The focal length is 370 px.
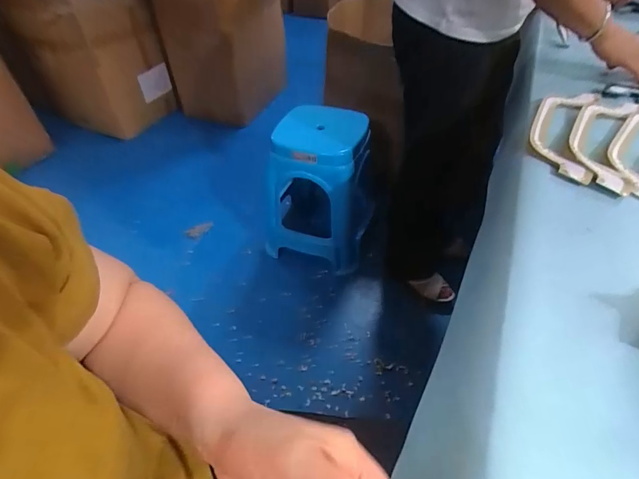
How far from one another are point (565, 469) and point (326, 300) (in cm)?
96.9

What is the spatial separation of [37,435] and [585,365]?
1.285 ft

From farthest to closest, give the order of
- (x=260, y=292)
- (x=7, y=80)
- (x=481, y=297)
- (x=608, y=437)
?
(x=7, y=80), (x=260, y=292), (x=481, y=297), (x=608, y=437)

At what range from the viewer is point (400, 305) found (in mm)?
1182

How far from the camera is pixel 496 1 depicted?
0.668 metres

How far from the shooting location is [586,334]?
338 mm

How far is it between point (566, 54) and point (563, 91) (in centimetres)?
8.7

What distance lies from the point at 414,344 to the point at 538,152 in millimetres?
712

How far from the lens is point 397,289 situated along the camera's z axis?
4.043 feet

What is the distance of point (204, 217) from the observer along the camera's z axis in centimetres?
195.7

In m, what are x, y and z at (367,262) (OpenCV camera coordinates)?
(0.172, 0.084, 1.346)

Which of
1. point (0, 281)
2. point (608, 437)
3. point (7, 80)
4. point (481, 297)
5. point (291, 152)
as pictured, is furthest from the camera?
point (7, 80)

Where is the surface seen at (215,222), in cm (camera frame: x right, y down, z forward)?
(-51.6, -8.3, 185.2)

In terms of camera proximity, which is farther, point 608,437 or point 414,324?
point 414,324

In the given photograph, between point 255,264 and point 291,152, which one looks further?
point 255,264

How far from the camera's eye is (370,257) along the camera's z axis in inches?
53.08

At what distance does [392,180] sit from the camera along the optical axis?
128.5cm

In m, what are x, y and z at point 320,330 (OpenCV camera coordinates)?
(0.003, 0.284, 1.164)

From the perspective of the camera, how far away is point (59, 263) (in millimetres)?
220

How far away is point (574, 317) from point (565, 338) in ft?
0.090

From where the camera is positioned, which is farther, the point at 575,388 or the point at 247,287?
the point at 247,287

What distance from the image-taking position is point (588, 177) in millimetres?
481

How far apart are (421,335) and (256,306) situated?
20.92 inches
